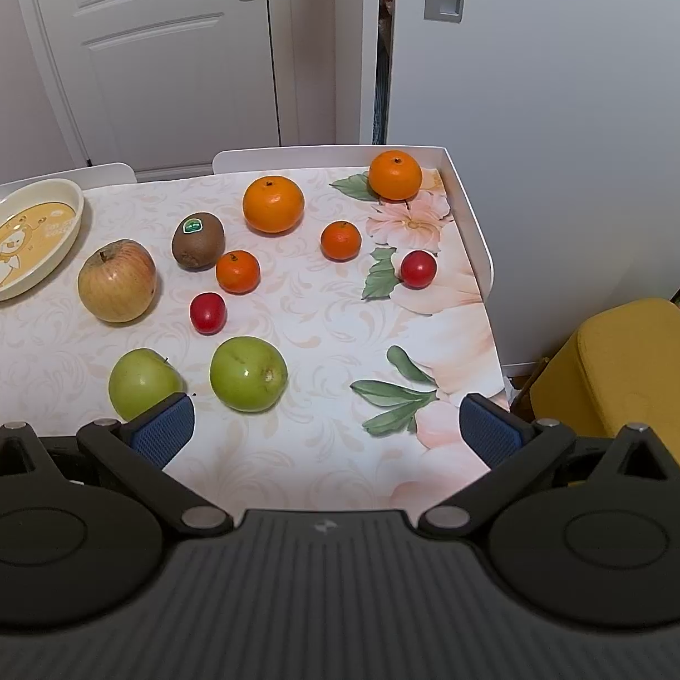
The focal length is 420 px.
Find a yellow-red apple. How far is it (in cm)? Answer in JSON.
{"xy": [117, 281], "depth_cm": 30.0}
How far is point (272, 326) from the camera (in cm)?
33.5
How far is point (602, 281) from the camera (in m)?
0.76
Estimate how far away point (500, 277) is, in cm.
74.0
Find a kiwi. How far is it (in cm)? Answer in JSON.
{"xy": [197, 241], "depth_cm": 35.5}
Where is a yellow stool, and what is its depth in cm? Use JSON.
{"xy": [636, 380], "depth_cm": 62.1}
